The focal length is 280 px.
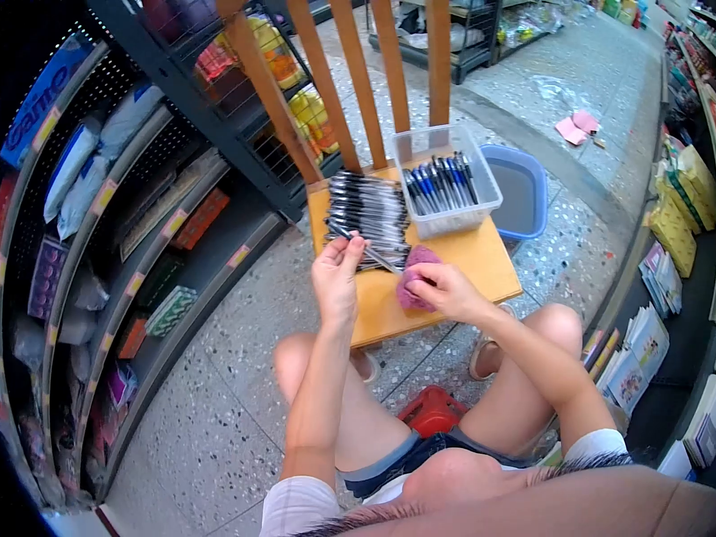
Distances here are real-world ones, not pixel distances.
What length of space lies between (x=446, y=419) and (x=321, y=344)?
0.38 meters

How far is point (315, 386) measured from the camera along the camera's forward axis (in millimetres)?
349

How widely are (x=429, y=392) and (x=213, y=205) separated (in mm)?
958

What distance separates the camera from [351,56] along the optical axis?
347mm

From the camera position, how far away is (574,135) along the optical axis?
861mm

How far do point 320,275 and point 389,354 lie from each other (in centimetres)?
57.1

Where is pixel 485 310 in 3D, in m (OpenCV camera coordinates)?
(0.166, 0.055, 0.331)

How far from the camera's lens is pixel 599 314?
2.268 feet

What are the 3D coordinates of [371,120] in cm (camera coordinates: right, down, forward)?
(1.9, -27.6, 46.0)

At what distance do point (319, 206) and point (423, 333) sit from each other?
1.716 ft

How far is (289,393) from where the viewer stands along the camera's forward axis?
0.41m

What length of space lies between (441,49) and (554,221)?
79.8 centimetres

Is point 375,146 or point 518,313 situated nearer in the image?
point 375,146

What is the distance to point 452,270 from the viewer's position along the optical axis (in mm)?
344

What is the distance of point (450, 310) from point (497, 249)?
22.2cm

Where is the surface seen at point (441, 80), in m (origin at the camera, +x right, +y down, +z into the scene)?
(0.146, -0.353, 0.409)

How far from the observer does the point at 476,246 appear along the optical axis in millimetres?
509

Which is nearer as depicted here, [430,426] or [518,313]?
[430,426]

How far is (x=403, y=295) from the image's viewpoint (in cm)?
38.8

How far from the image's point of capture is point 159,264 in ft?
2.88
